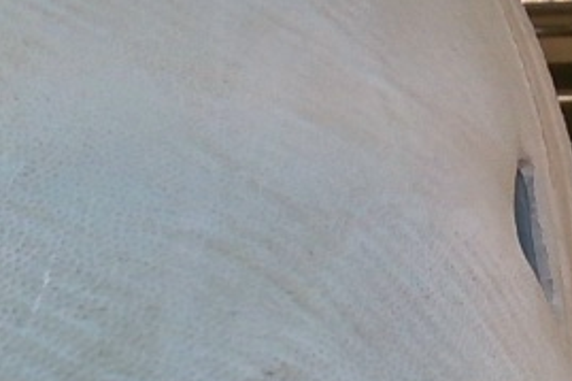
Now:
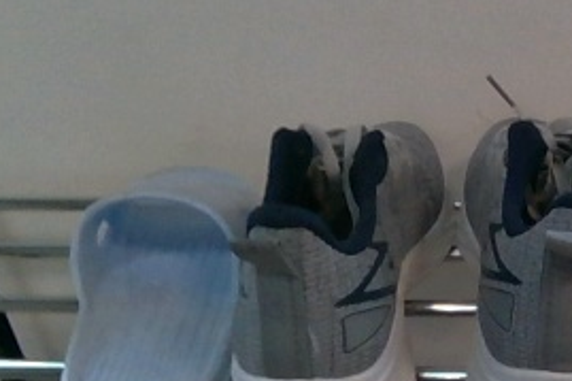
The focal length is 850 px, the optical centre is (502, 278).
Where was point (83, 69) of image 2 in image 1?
out of view
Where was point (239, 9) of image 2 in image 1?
out of view
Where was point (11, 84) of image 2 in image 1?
out of view
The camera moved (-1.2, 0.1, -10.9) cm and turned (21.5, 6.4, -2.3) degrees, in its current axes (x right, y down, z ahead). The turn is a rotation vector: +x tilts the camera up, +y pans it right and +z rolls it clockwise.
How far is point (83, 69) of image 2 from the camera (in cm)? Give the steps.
Match in image 1: out of view, so can't triangulate
Depth by eye ≈ 55.4 cm
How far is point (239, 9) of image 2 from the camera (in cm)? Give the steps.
Match in image 1: out of view, so can't triangulate
Depth by eye ≈ 53.1 cm
